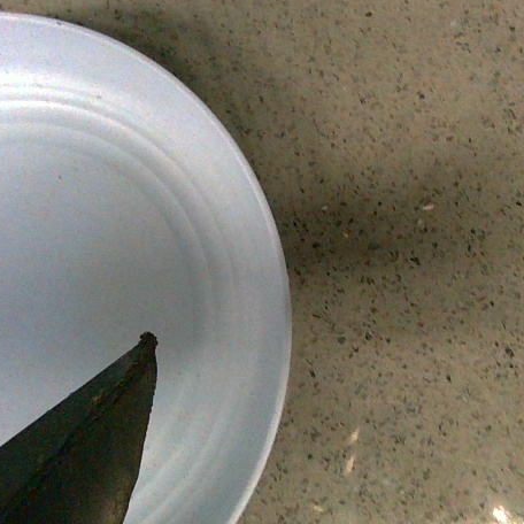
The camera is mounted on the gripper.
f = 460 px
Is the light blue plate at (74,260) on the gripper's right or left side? left
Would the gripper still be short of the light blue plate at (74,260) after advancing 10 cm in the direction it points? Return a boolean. false
